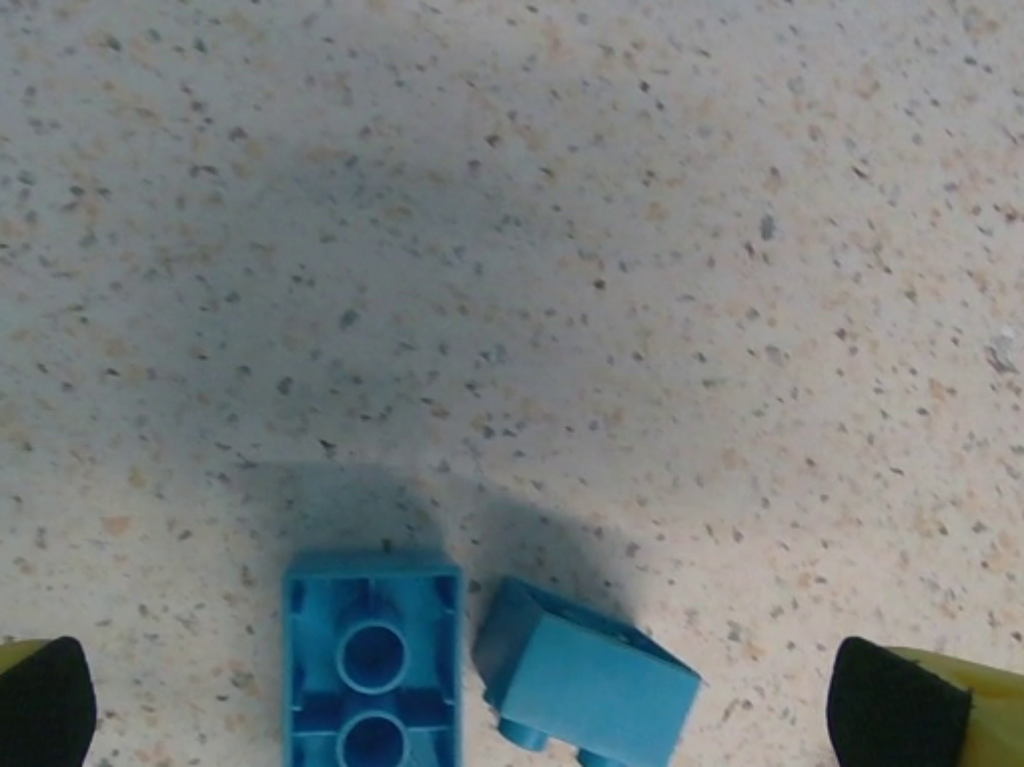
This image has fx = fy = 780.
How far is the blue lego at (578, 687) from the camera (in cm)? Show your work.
True size ~ 4.1 cm
Edge pixels: (476, 644), (679, 730)
Size in the image = sqrt((679 - 476)**2 + (730 - 644)**2) = 220 px
Depth = focal length * true size / size in the image = 780 * 4.1 / 220 = 14.5 cm
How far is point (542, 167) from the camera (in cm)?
16.8
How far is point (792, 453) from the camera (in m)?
0.172
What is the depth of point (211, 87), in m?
0.160
